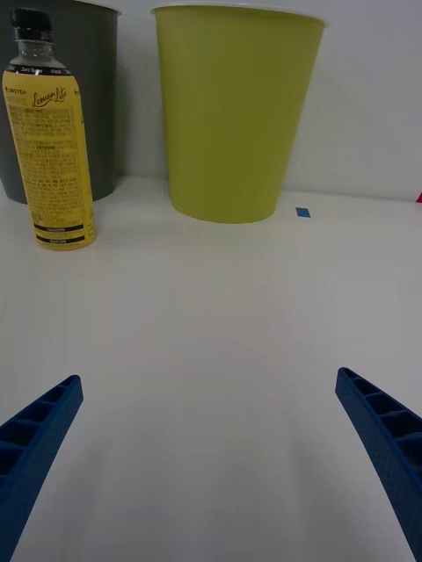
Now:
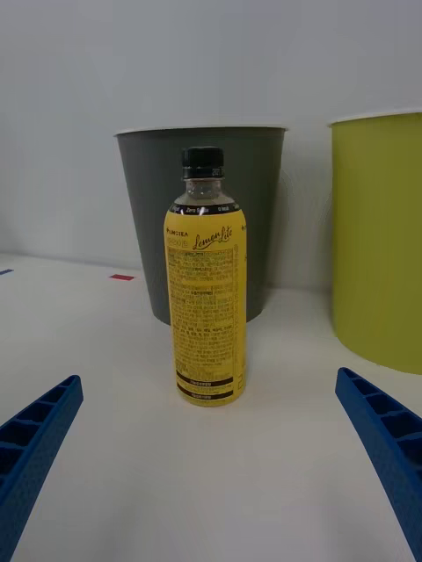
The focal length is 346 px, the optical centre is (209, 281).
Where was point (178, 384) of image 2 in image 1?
[37, 235]
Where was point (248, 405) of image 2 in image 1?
[98, 247]
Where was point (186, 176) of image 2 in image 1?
[17, 36]
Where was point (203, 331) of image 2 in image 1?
[52, 182]
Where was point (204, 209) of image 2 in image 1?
[38, 70]
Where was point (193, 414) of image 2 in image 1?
[53, 256]
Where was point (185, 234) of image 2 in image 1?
[24, 91]
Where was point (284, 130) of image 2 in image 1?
[117, 13]
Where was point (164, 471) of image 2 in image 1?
[31, 287]
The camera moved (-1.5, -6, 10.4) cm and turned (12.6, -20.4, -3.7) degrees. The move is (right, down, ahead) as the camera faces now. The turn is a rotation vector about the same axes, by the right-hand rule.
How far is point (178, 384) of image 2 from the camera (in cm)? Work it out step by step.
Match in image 1: (37, 235)
Lens distortion: small
Corrected for the turn = (37, 235) rotated by (-12.6, 20.4, 3.7) degrees = (174, 307)
Disparity in y = 307 - 384 = -77 px
Pixels from centre = 307 - 281 = 26 px
Depth = (focal length * move down - pixels from centre * move ahead) / disparity = (346 * (-6) - 26 * 10.4) / (-77) = (-2076 - 270.4) / (-77) = -2346.4 / (-77) = 30.5 cm
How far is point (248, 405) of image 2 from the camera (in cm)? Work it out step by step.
Match in image 1: (98, 247)
Lens distortion: small
Corrected for the turn = (98, 247) rotated by (-12.6, 20.4, 3.7) degrees = (225, 321)
Disparity in y = 321 - 405 = -84 px
Pixels from centre = 321 - 281 = 40 px
Depth = (focal length * move down - pixels from centre * move ahead) / disparity = (346 * (-6) - 40 * 10.4) / (-84) = (-2076 - 416) / (-84) = -2492 / (-84) = 29.7 cm
